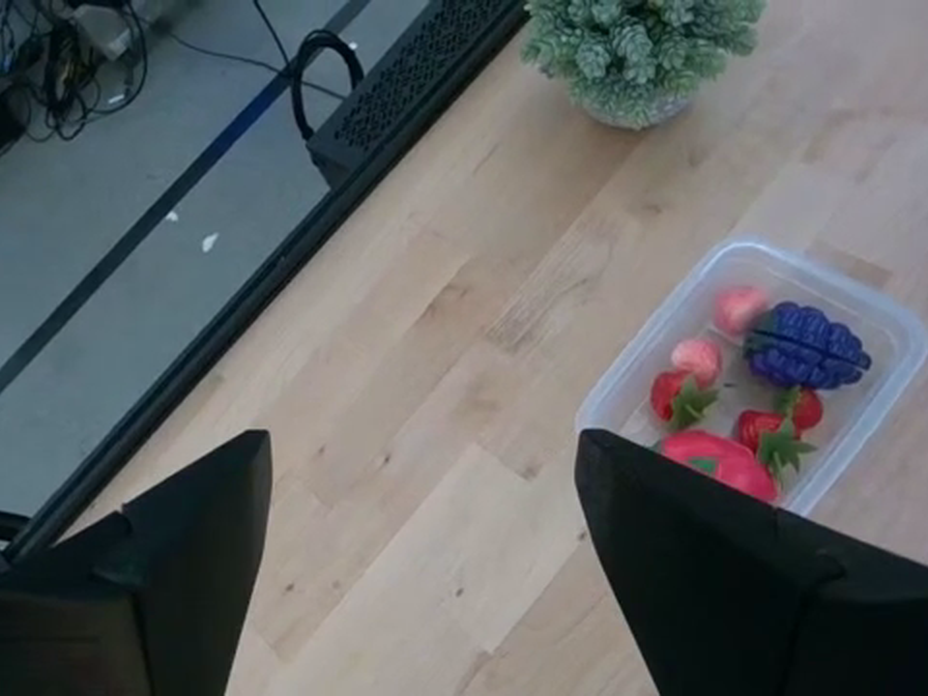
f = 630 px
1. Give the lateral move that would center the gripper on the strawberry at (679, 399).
right: 17.1 centimetres
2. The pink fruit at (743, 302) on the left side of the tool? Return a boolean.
false
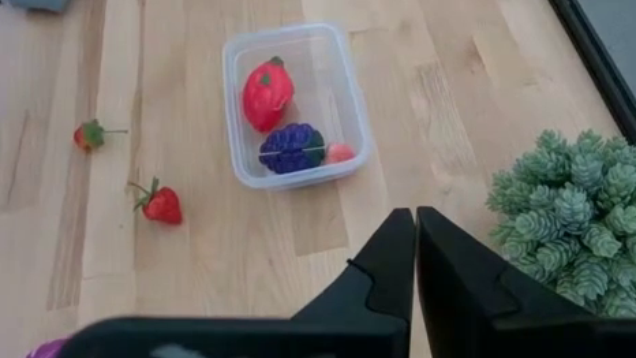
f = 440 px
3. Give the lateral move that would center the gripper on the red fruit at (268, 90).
left: 10.7 centimetres
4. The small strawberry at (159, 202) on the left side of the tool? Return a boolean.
true
